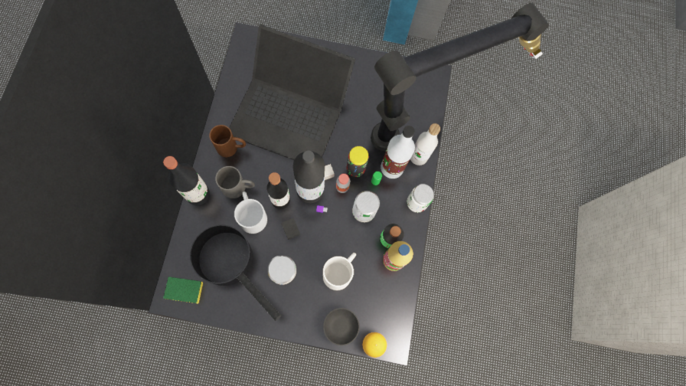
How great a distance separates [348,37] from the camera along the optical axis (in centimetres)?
252.1

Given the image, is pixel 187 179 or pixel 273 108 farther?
pixel 273 108

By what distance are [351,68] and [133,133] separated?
73.8cm

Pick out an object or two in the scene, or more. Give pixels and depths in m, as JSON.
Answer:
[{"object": "can", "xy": [365, 206], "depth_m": 1.422}, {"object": "bottle", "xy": [391, 235], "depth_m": 1.395}, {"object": "jar", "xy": [357, 161], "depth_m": 1.442}]

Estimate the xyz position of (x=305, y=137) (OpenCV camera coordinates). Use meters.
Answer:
(-0.124, -0.182, 1.578)

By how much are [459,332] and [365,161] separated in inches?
42.70

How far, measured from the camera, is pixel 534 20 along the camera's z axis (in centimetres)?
133.4

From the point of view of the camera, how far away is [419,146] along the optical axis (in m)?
1.464

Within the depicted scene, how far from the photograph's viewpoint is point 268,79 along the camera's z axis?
160.7 centimetres

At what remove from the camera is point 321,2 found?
8.442ft

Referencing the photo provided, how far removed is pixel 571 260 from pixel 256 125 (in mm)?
1604

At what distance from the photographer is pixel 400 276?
1480 millimetres

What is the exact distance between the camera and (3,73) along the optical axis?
2.367 metres

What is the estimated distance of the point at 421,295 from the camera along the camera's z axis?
217.1 centimetres

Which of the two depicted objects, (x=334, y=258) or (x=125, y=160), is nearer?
(x=334, y=258)

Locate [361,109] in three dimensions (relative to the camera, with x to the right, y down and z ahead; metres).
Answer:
(0.064, -0.284, 1.630)

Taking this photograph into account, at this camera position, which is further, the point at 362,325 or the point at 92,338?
the point at 92,338

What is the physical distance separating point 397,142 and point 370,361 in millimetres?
1137
